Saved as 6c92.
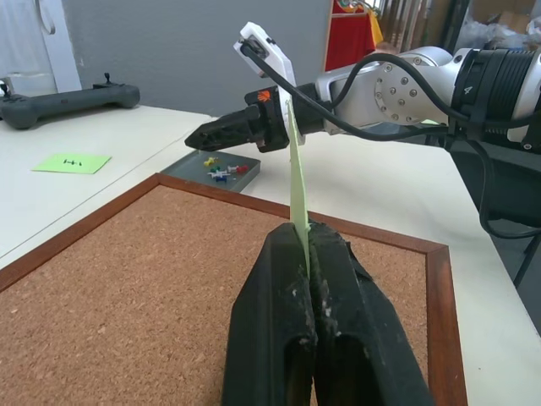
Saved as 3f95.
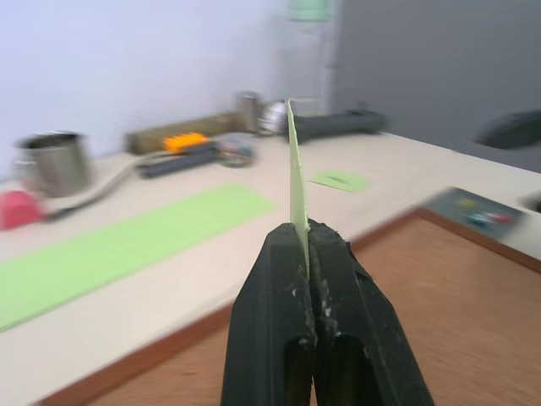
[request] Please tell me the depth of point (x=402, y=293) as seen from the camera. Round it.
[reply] 28 centimetres
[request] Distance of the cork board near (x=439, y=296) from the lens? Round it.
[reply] 28 centimetres
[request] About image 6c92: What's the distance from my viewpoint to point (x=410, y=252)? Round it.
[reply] 27 centimetres
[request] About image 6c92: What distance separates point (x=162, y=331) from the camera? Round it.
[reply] 19 centimetres
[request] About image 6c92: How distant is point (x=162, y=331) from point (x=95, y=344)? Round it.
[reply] 4 centimetres
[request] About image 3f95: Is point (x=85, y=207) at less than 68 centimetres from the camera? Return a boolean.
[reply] true
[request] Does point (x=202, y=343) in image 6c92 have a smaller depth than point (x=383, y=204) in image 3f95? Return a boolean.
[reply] true
